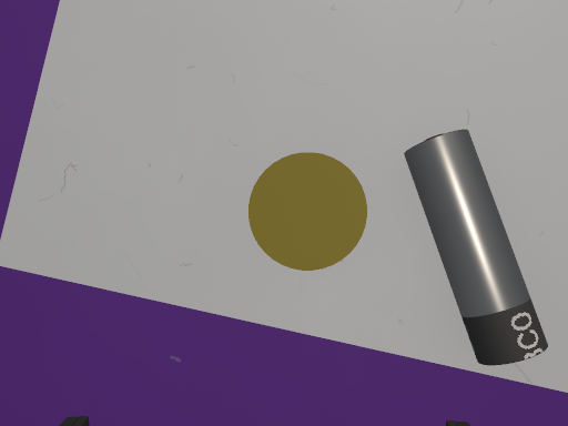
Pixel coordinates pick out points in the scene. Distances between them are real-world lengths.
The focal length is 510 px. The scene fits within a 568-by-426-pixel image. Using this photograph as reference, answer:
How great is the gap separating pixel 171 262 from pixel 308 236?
64 millimetres

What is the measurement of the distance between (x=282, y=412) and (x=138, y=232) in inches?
3.12

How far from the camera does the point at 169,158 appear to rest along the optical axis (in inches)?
7.20

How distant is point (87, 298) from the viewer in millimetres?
181

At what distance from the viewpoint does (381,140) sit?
0.177 meters

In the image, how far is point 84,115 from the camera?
0.613 ft

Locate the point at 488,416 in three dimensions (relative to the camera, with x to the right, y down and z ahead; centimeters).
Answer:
(6.6, 6.6, 16.6)

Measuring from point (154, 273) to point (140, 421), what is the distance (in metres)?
0.050

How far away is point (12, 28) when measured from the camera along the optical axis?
193mm

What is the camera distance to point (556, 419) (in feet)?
0.540

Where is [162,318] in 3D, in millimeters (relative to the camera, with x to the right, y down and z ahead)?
(-42, 37, 178)

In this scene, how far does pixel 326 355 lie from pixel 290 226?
5.9 cm

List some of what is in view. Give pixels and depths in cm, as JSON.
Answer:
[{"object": "battery", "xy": [475, 250], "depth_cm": 15.1}, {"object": "cylinder", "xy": [307, 211], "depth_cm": 13.6}]

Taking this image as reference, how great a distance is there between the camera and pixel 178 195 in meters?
0.181

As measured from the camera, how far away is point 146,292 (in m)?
0.179
